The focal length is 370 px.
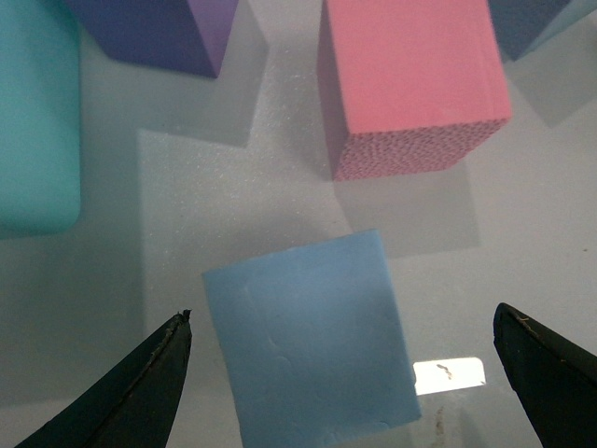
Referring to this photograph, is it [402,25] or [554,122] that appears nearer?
[402,25]

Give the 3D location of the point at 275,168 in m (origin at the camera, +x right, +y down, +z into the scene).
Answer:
(-0.011, -0.031, 0.190)

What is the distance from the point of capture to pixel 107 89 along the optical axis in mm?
195

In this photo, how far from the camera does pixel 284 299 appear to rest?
115 millimetres

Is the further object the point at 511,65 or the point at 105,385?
the point at 511,65

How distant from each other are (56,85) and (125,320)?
0.11 metres

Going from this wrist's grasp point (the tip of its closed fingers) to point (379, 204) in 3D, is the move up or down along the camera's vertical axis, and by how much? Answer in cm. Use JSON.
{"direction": "up", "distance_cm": 3.4}

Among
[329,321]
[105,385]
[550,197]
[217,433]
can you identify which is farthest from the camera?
[550,197]

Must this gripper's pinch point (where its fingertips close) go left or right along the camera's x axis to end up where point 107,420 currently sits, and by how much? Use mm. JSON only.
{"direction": "left", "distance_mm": 42}

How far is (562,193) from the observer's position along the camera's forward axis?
0.19 meters

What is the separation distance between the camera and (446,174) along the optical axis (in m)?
0.19

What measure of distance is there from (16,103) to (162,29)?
65 mm

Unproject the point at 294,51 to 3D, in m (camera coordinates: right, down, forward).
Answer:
(-0.002, -0.096, 0.201)

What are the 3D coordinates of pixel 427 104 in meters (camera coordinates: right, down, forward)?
(0.044, -0.043, 0.127)

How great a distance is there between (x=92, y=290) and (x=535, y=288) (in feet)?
0.71

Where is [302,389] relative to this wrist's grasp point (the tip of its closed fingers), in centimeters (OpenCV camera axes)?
(-0.8, 2.6, 0.9)

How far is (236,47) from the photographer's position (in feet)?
0.66

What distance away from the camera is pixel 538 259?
18.3cm

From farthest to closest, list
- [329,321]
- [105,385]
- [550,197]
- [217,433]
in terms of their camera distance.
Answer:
[550,197] > [217,433] > [329,321] > [105,385]

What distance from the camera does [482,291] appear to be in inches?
7.09

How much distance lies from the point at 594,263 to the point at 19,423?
28.4 cm

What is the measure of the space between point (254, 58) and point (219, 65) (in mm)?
21

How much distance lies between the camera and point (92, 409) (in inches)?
2.63

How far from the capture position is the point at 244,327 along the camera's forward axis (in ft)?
0.37

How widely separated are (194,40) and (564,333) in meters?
0.22

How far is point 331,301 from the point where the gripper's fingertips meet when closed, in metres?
0.01

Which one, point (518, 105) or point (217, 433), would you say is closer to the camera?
point (217, 433)
